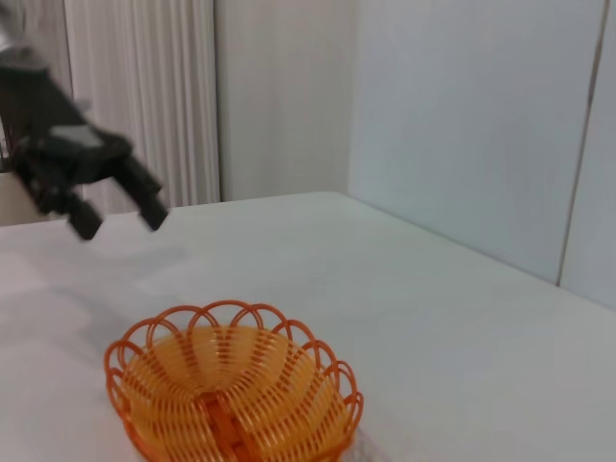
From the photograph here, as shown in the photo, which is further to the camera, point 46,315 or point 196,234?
point 196,234

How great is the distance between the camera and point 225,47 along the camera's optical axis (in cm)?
180.5

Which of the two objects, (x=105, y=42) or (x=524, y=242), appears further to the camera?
(x=105, y=42)

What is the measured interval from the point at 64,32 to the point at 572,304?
1.622 m

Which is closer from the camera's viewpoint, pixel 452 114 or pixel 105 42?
pixel 452 114

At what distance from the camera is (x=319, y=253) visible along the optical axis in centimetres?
66.3

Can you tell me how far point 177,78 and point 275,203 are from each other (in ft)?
3.606

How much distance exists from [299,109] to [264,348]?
3.485 ft

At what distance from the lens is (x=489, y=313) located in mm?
518

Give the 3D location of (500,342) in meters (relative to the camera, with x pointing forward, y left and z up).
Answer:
(0.466, -0.147, -0.087)

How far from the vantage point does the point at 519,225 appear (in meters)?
0.625

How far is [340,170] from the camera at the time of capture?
4.087 ft

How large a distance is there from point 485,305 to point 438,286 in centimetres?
5.5

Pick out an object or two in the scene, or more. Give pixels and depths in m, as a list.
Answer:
- basket (232,386): 0.377 m

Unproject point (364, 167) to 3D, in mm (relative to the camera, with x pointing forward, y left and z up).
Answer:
(888, -76, 98)

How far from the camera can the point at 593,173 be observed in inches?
21.45

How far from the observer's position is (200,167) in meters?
1.936

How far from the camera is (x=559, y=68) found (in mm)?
563
